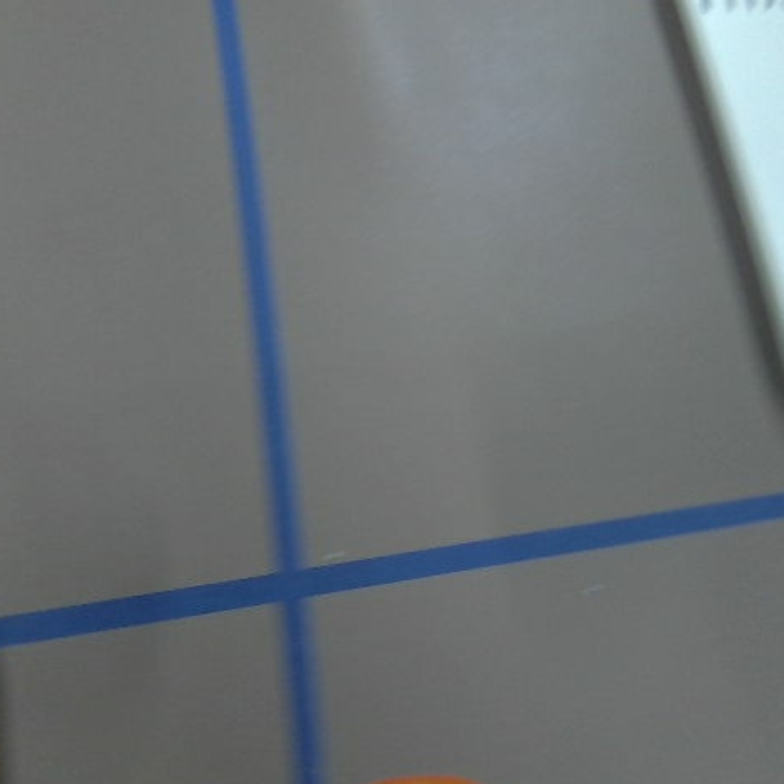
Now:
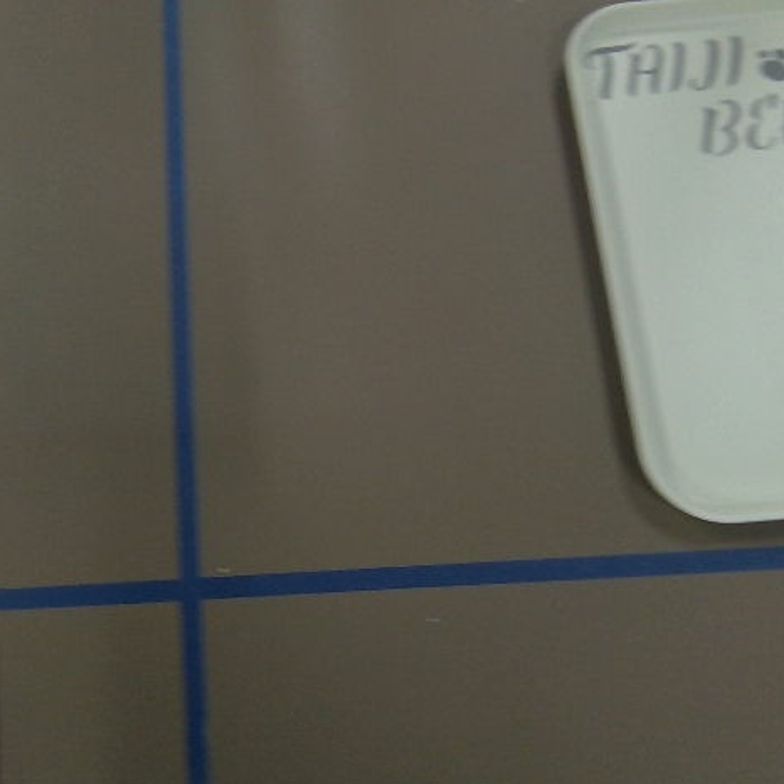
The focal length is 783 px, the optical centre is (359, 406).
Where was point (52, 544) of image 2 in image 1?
[88, 542]
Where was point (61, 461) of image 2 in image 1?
[89, 428]
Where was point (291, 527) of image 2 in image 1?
[418, 496]
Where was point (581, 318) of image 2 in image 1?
[714, 242]
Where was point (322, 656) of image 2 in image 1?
[478, 657]
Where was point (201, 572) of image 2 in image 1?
[304, 562]
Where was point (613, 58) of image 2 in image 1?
out of view
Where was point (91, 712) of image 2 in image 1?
[172, 771]
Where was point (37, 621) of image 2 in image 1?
[76, 652]
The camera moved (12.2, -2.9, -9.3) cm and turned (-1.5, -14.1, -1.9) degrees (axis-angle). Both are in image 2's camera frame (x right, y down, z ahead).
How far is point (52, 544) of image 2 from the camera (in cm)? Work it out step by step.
Same point in image 1: (88, 542)
Lens distortion: small
Corrected for the turn = (88, 542) rotated by (1.5, 14.1, 1.9) degrees = (288, 509)
Disparity in x = 288 − 52 = 236 px
Pixels from centre = 288 − 359 = -71 px
Depth = (focal length × move right − pixels from centre × move ahead) ÷ disparity = (783 × 12.2 − (-71) × (-9.3)) ÷ 236 = (9552.6 − 660.3) ÷ 236 = 8892.3 ÷ 236 = 37.7 cm
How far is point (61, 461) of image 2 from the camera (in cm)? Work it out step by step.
Same point in image 1: (89, 428)
Lens distortion: small
Corrected for the turn = (89, 428) rotated by (1.5, 14.1, 1.9) degrees = (291, 401)
Disparity in x = 291 − 61 = 230 px
Pixels from centre = 291 − 359 = -68 px
Depth = (focal length × move right − pixels from centre × move ahead) ÷ disparity = (783 × 12.2 − (-68) × (-9.3)) ÷ 230 = (9552.6 − 632.4) ÷ 230 = 8920.2 ÷ 230 = 38.8 cm
